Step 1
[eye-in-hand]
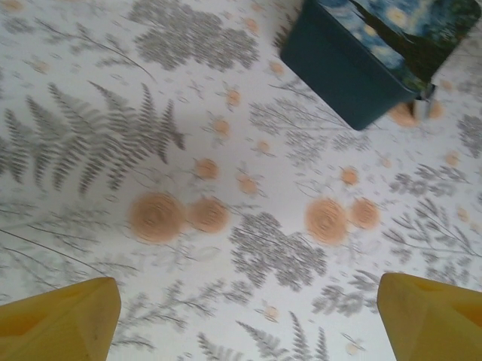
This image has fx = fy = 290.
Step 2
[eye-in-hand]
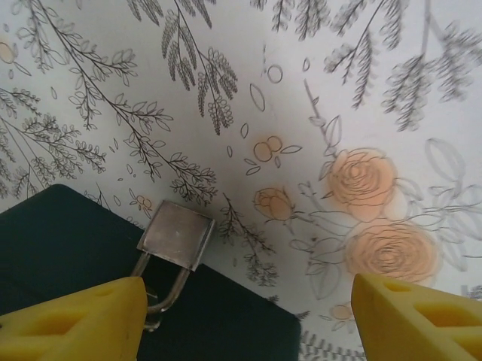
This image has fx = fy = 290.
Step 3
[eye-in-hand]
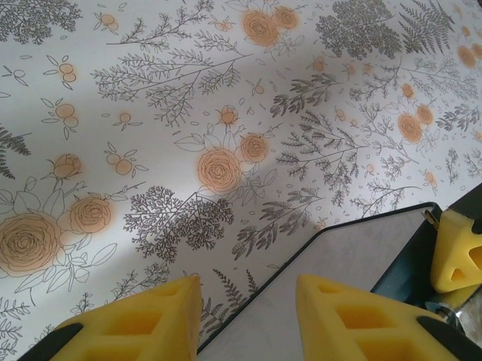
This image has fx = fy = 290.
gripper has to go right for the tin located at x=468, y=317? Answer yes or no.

Yes.

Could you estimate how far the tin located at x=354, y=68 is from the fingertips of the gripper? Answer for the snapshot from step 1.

23.2 centimeters.

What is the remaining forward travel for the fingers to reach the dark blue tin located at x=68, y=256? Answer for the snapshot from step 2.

3.4 centimeters.

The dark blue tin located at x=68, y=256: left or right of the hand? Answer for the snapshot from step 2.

Left.

